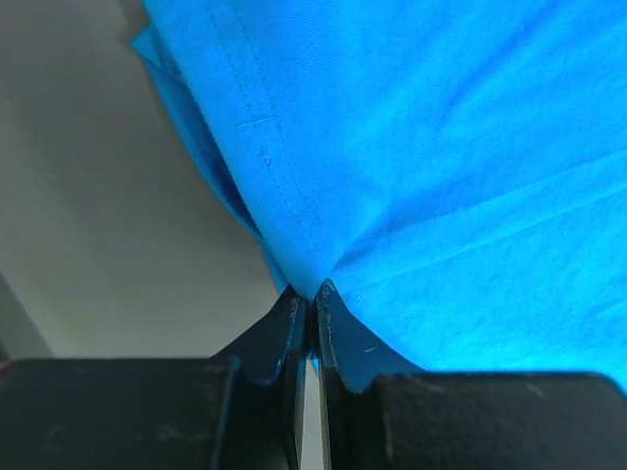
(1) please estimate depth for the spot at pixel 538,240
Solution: 0.166 m
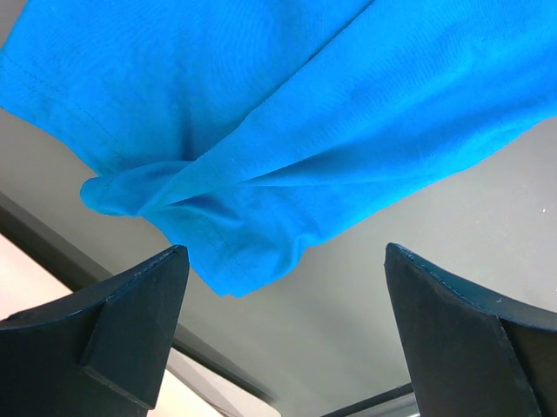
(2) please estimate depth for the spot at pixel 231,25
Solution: 0.153 m
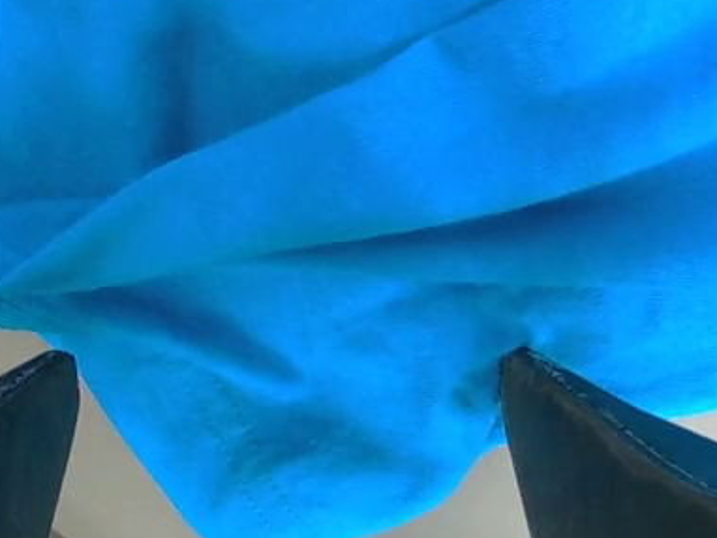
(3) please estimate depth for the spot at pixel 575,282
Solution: 0.125 m
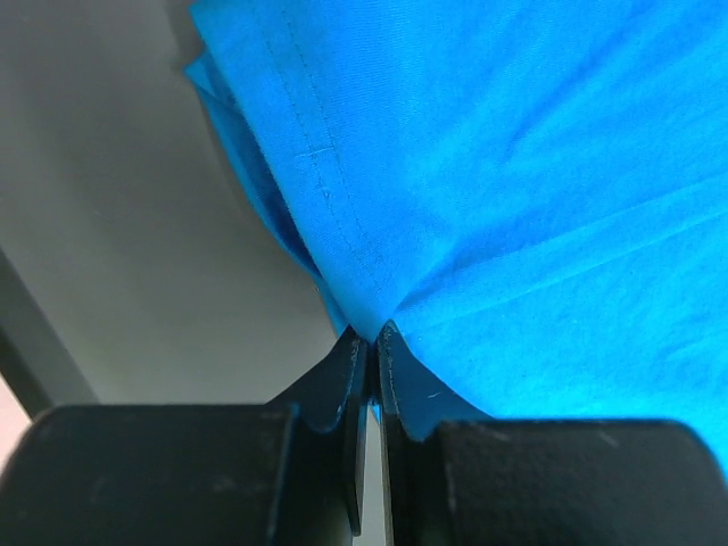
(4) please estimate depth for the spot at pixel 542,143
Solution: 0.140 m
